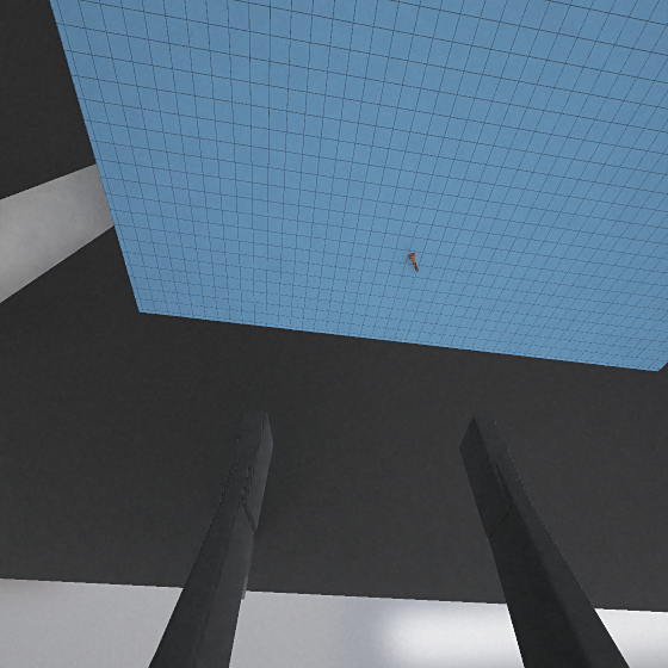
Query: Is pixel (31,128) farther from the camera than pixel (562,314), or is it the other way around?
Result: Pixel (31,128), by depth.
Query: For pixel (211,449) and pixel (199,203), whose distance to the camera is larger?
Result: Pixel (211,449) is the more distant one.
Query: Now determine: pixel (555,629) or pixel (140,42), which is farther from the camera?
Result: pixel (140,42)
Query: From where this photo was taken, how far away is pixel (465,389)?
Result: Depth: 1.411 m.
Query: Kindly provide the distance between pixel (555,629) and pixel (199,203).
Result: I'd say 0.324 m.
